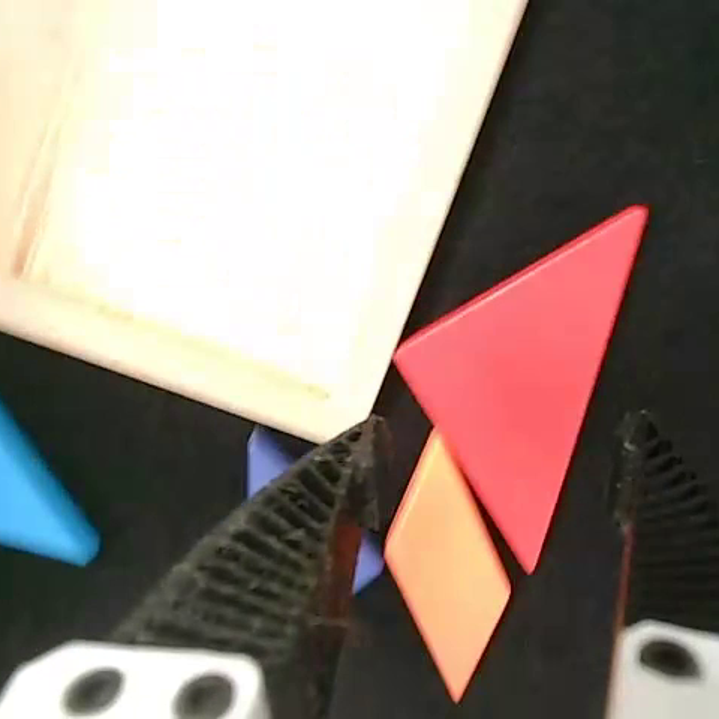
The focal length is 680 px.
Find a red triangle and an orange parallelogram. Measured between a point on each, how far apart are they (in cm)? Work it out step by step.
Red triangle: at (542, 367), depth ≈ 16.9 cm
Orange parallelogram: at (448, 569), depth ≈ 17.3 cm
Difference across the image ≈ 5.7 cm
Depth difference = 17.3 - 16.9 = 0.4 cm
Straight-line distance = √(difference across the image² + depth difference²) = √(5.7² + 0.4²) = 5.7 cm
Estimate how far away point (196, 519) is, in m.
0.176
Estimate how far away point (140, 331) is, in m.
0.163
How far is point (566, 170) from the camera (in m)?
0.162
